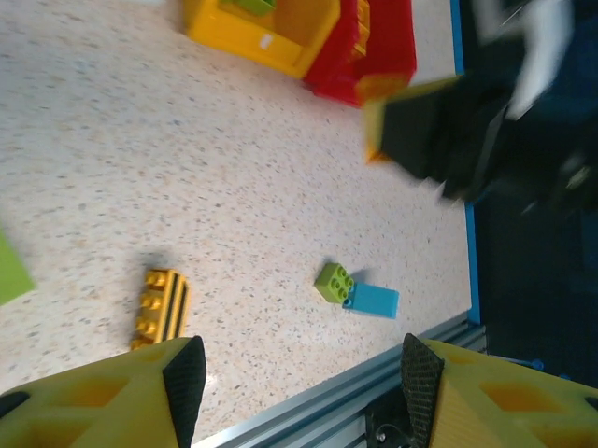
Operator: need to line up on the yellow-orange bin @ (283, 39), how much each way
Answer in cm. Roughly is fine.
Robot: 2 cm to the left / 7 cm up
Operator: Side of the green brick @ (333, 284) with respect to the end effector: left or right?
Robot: right
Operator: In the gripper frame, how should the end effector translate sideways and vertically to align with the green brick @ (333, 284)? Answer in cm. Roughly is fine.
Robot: 3 cm to the right / 15 cm down
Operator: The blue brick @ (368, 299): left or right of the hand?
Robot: right
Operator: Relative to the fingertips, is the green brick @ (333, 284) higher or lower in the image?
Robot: higher
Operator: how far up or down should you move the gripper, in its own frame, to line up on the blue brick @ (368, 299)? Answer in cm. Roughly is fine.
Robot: 19 cm down
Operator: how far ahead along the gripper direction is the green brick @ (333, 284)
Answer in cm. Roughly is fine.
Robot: 24 cm
